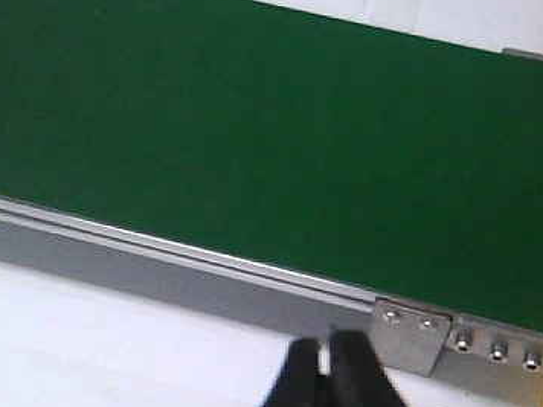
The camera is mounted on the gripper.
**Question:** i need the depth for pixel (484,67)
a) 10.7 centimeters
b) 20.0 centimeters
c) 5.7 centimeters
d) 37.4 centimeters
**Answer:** d

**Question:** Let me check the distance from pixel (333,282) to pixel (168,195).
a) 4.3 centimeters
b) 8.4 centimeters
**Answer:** b

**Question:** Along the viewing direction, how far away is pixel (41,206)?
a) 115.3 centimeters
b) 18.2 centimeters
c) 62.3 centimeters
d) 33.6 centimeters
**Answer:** d

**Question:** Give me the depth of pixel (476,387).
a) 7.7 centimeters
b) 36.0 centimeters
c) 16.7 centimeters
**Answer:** b

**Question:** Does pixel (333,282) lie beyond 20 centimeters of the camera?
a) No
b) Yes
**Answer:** b

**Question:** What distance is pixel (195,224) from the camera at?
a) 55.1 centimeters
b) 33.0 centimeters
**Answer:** b

